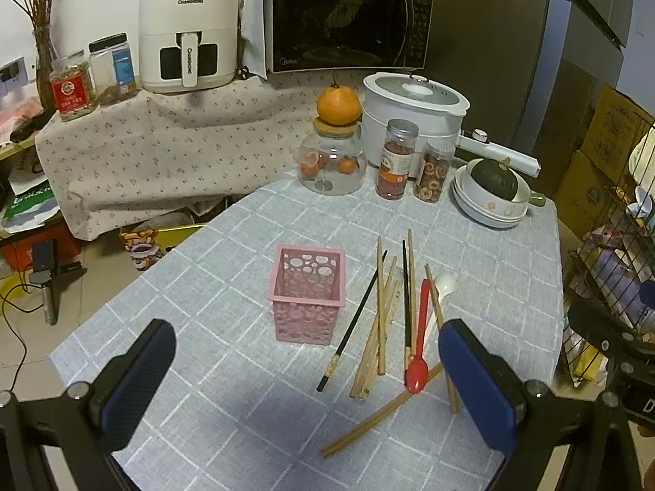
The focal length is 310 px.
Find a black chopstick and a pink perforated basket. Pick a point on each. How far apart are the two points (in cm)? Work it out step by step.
Black chopstick: at (335, 360), depth ~ 35.1 cm
Pink perforated basket: at (307, 284), depth ~ 38.7 cm
Gap in the image plane ~ 9.4 cm
Depth gap = 38.7 - 35.1 = 3.6 cm
Distance = sqrt(gap in the image plane**2 + depth gap**2) = sqrt(9.4**2 + 3.6**2) = 10.1 cm
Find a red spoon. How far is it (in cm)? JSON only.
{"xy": [417, 371], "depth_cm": 32.4}
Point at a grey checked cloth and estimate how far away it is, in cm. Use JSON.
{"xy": [233, 431], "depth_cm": 28.4}
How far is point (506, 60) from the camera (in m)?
0.641
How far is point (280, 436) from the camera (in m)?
0.284
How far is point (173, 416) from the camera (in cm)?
28.7
